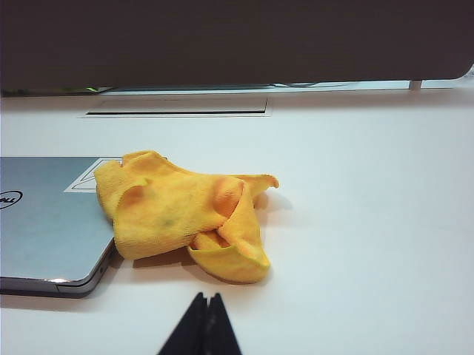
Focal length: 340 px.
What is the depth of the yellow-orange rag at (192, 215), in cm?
34.0
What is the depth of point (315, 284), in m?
0.284
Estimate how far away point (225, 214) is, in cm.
33.4
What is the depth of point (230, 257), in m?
0.275
